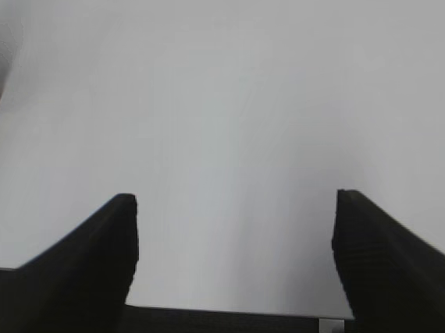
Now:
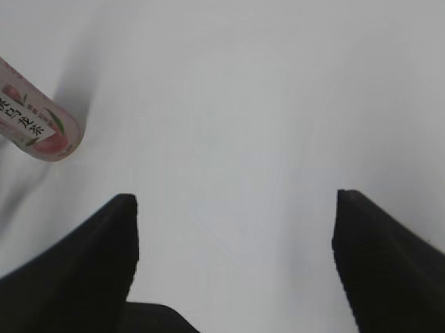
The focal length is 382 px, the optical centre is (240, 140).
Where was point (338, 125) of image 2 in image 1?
[269, 105]
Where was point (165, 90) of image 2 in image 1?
[99, 56]
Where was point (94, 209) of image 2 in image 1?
[10, 171]
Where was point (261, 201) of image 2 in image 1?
[189, 172]
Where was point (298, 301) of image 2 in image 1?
[217, 266]
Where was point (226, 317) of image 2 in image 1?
[145, 281]
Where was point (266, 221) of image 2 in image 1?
[193, 191]
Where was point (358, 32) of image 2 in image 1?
[295, 22]
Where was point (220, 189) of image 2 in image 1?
[149, 159]
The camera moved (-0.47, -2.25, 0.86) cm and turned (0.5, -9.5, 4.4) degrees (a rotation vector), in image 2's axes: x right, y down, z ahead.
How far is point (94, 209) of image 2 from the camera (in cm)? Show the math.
Same point in image 1: (10, 171)
Lens distortion: small
With the camera's turn undone = (10, 171) rotated by (-0.5, 9.5, -4.4) degrees = (92, 186)
Parallax in y = 186 − 209 = -23 px
Pixels from centre = 186 − 140 = 46 px
Depth = (focal length × move down − pixels from centre × move ahead) ÷ parallax = (382 × (-2.25) − 46 × 0.86) ÷ (-23) = (-859.5 − 39.56) ÷ (-23) = -899.06 ÷ (-23) = 39.1 cm
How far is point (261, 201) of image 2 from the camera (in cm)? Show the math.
Same point in image 1: (189, 172)
Lens distortion: small
With the camera's turn undone = (189, 172) rotated by (-0.5, 9.5, -4.4) degrees = (255, 176)
Parallax in y = 176 − 201 = -25 px
Pixels from centre = 176 − 140 = 36 px
Depth = (focal length × move down − pixels from centre × move ahead) ÷ parallax = (382 × (-2.25) − 36 × 0.86) ÷ (-25) = (-859.5 − 30.96) ÷ (-25) = -890.46 ÷ (-25) = 35.6 cm
